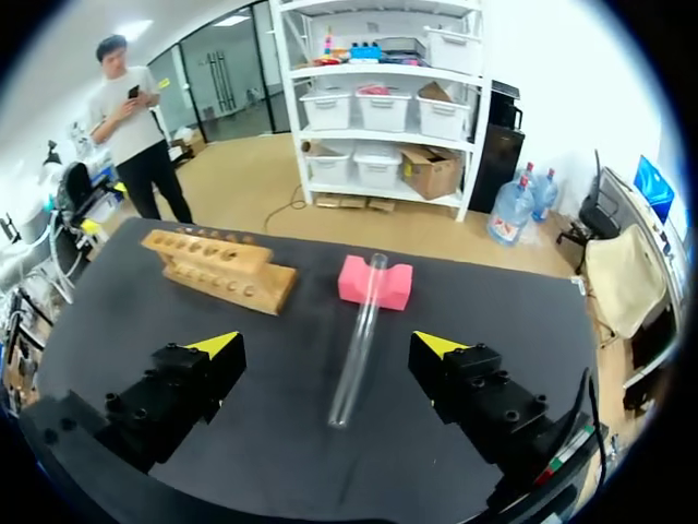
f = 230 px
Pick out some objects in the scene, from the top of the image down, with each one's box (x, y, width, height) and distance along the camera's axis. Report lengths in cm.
white metal shelf: [290, 63, 193, 23], 82.8 cm
white plastic bin: [300, 88, 51, 42], 115.0 cm
white plastic bin: [356, 90, 55, 42], 109.1 cm
white plastic bin: [417, 96, 54, 45], 99.9 cm
white metal shelf: [299, 124, 175, 28], 113.8 cm
cardboard box: [189, 130, 17, 26], 316.6 cm
white plastic bin: [306, 142, 47, 42], 147.0 cm
white plastic bin: [353, 143, 48, 46], 134.8 cm
cardboard box: [400, 145, 62, 55], 123.5 cm
blue water jug: [488, 174, 46, 72], 106.6 cm
white metal shelf: [309, 176, 153, 33], 145.9 cm
wooden test tube rack: [142, 229, 155, 86], 21.8 cm
pink foam block: [338, 255, 74, 56], 24.7 cm

